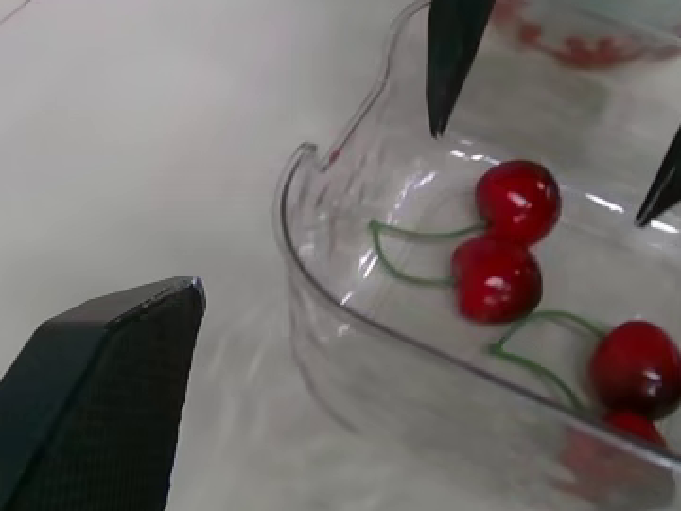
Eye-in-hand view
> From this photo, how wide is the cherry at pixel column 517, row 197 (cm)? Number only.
2.9
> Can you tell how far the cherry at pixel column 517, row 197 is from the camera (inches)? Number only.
10.1
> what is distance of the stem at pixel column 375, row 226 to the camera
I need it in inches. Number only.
10.9
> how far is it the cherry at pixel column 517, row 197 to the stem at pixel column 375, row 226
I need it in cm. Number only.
5.4
